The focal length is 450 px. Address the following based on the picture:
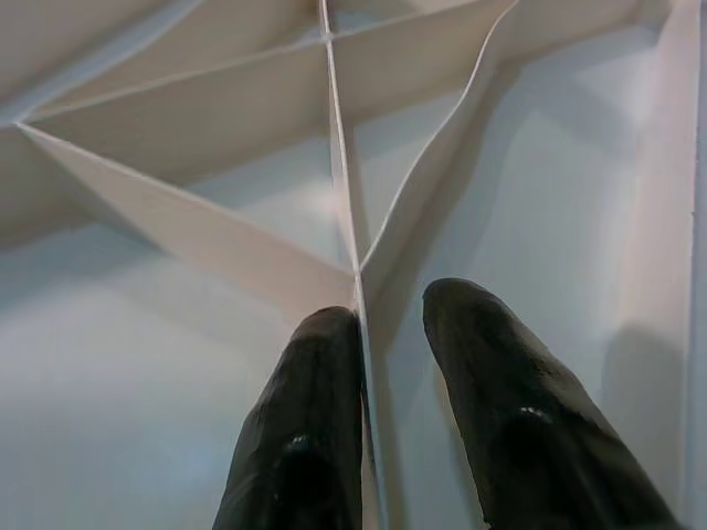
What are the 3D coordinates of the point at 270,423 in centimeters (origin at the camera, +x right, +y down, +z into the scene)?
(-1.2, 2.3, 6.4)

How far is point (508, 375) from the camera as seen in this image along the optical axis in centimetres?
6.5

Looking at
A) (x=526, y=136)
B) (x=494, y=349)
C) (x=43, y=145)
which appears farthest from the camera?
(x=526, y=136)

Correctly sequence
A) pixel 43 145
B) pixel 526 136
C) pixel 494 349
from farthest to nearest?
pixel 526 136 → pixel 43 145 → pixel 494 349

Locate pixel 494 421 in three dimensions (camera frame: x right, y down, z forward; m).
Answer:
(0.020, 0.023, 0.063)

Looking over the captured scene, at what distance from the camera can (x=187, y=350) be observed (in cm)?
11.5

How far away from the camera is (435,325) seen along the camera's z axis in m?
0.088

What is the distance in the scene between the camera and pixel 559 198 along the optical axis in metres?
0.156

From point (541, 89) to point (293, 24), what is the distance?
0.105 m

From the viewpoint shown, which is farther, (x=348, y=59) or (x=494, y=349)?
(x=348, y=59)

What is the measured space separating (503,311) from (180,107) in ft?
0.356

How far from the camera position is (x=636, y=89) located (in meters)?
0.190

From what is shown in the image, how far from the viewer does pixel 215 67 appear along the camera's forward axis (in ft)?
0.440

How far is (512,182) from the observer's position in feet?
0.516

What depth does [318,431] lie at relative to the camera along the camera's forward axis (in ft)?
0.205

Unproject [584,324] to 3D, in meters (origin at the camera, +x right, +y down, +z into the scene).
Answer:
(0.065, 0.018, 0.126)

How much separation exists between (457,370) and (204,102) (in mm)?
109

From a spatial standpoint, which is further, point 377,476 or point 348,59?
point 348,59

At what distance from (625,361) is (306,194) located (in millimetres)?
102

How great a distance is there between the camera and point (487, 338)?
72 millimetres

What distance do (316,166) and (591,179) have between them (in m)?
0.099

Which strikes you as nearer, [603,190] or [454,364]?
[454,364]

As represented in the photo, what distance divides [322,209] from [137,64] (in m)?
0.081
